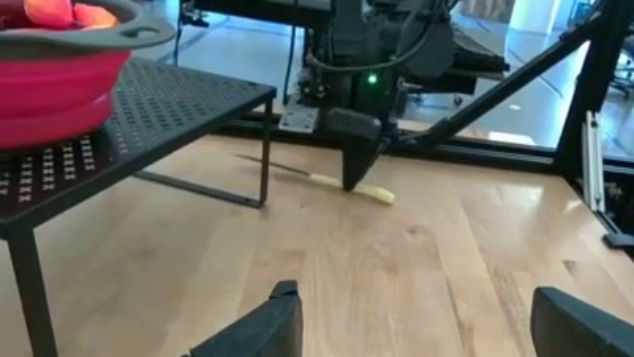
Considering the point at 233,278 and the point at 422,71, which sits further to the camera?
the point at 422,71

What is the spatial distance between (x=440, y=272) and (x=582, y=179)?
1.200 feet

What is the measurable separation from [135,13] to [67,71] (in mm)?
87

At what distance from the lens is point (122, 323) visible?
399 millimetres

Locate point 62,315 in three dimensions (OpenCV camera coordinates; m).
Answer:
(-0.194, 0.105, 0.404)

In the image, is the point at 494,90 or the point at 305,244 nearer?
the point at 305,244

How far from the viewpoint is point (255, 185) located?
63.4 cm

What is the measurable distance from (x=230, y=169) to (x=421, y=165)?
10.75 inches

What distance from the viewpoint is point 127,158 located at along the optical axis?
0.348 meters

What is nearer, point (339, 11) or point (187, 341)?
point (187, 341)

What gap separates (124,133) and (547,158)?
0.628m

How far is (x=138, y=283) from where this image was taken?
0.445m

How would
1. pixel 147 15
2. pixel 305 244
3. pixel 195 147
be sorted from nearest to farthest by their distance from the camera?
1. pixel 147 15
2. pixel 305 244
3. pixel 195 147

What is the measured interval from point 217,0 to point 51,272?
89.0cm

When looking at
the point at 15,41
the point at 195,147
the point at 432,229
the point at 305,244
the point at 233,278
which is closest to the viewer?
the point at 15,41

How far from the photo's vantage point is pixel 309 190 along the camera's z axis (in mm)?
634

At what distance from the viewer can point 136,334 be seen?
0.389 meters

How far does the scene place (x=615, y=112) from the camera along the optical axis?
3675 millimetres

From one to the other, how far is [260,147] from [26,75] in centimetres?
45.3

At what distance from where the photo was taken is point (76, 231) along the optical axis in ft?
1.677

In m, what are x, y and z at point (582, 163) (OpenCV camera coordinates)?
(0.393, -0.023, 0.725)

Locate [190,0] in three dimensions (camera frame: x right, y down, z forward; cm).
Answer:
(-28.3, -40.1, 122.3)

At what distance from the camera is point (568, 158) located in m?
0.743
